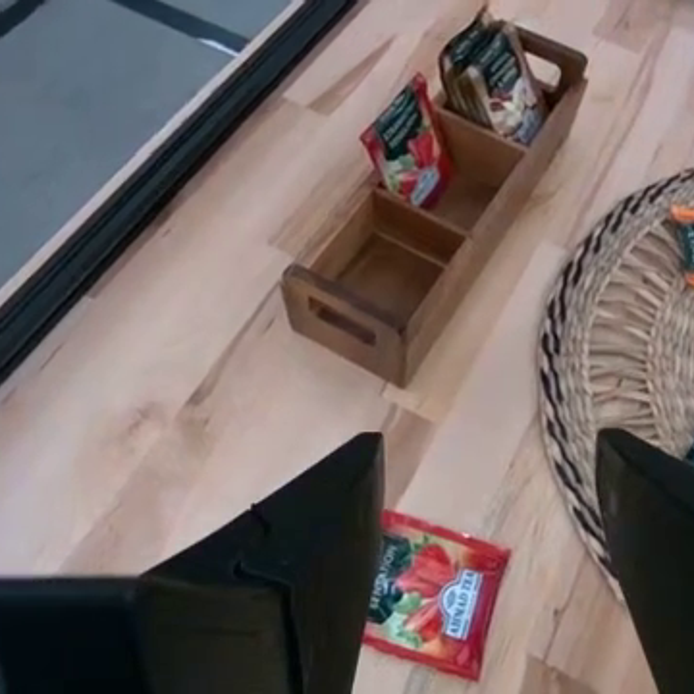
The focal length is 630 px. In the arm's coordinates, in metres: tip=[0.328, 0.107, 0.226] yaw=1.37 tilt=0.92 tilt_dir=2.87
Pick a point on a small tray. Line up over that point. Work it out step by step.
Small tray: at (394, 290)
Spot straight below the gripper: (420, 642)
Offset right in the image: about -0.019 m
Offset up in the image: about 0.193 m
Image right, in the arm's axes = (cos(yaw), sin(yaw)) = (cos(1.37), sin(1.37)) = (0.199, 0.980)
Image up, in the arm's axes = (-sin(yaw), cos(yaw)) = (-0.980, 0.199)
Move = offset right * image right + offset up * image up = -0.019 * (0.199, 0.980) + 0.193 * (-0.980, 0.199) = (-0.193, 0.020) m
Goal = tip + move = (0.328, 0.107) + (-0.193, 0.020) = (0.135, 0.127) m
Distance to move = sqrt((-0.193)^2 + 0.020^2) = 0.194 m
Lined up before the move (within 0.02 m)? 0.194 >= 0.02, so no
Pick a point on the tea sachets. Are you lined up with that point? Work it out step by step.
Tea sachets: at (434, 592)
Spot straight below the gripper: (420, 642)
Offset right in the image: about 0.007 m
Offset up in the image: about 0.023 m
Image right, in the arm's axes = (cos(yaw), sin(yaw)) = (cos(1.37), sin(1.37)) = (0.199, 0.980)
Image up, in the arm's axes = (-sin(yaw), cos(yaw)) = (-0.980, 0.199)
Move = offset right * image right + offset up * image up = 0.007 * (0.199, 0.980) + 0.023 * (-0.980, 0.199) = (-0.021, 0.011) m
Goal = tip + move = (0.328, 0.107) + (-0.021, 0.011) = (0.307, 0.118) m
Distance to move = sqrt((-0.021)^2 + 0.011^2) = 0.024 m
Lined up (within 0.02 m)? 0.024 >= 0.02, so no
